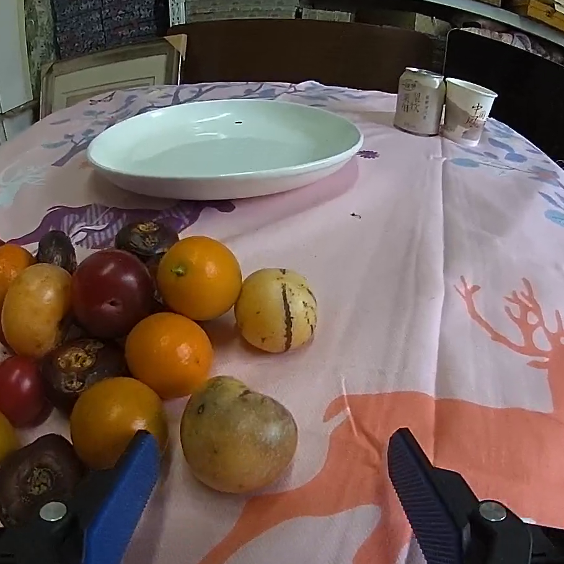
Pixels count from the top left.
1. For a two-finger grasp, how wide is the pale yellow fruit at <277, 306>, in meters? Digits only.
0.036
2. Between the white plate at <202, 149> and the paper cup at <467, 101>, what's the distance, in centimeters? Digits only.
33.4
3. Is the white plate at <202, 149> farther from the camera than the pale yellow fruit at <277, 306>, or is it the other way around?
white plate
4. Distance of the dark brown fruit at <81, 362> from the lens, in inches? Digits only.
5.7
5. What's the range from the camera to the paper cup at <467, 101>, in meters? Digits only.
0.370
